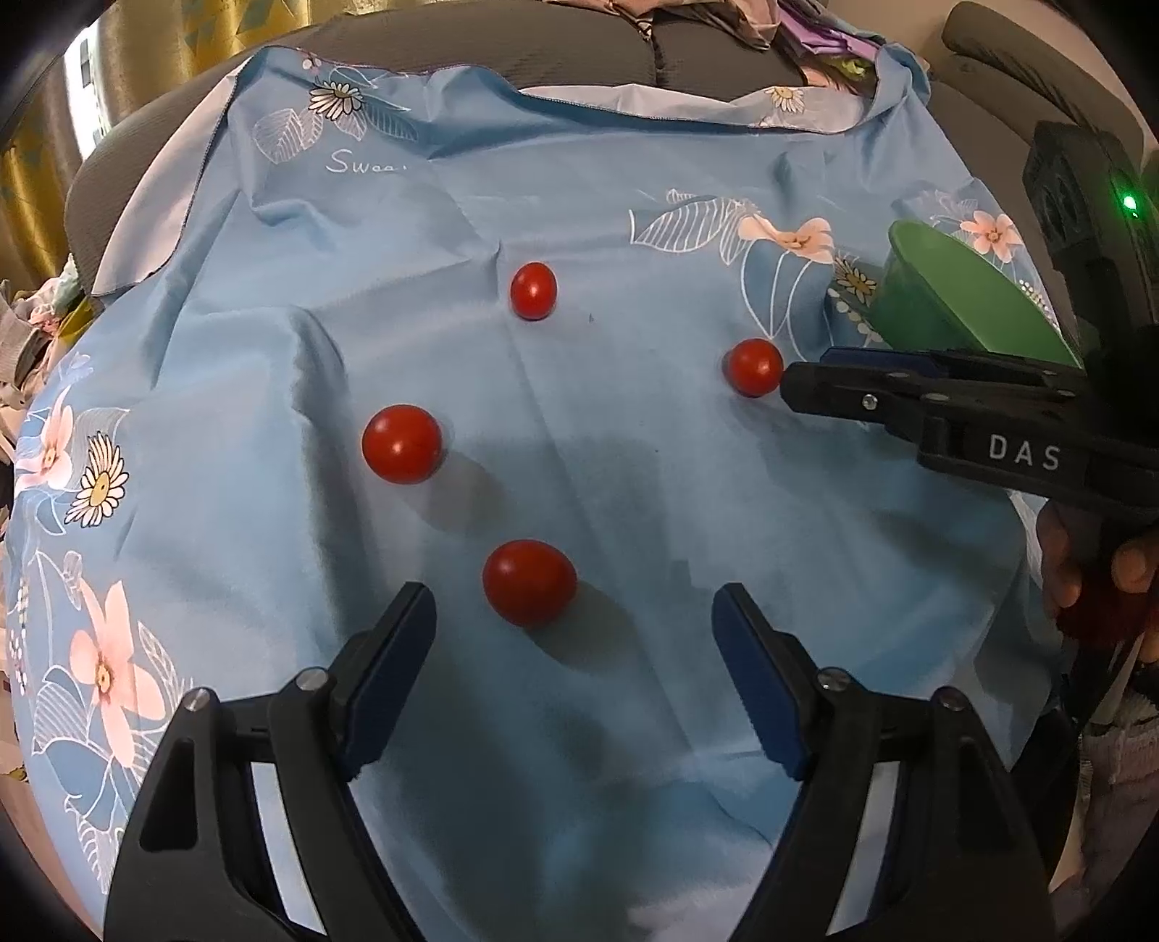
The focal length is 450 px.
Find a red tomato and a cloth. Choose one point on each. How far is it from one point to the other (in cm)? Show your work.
Red tomato: at (529, 580), depth ≈ 13.2 cm
Cloth: at (577, 780), depth ≈ 11.8 cm
Difference across the image ≈ 6.7 cm
Depth difference = 13.2 − 11.8 = 1.4 cm
Straight-line distance = √(difference across the image² + depth difference²) = √(6.7² + 1.4²) = 6.8 cm
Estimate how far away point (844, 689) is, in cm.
6.6
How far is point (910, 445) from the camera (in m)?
0.180
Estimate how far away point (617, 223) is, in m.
0.235
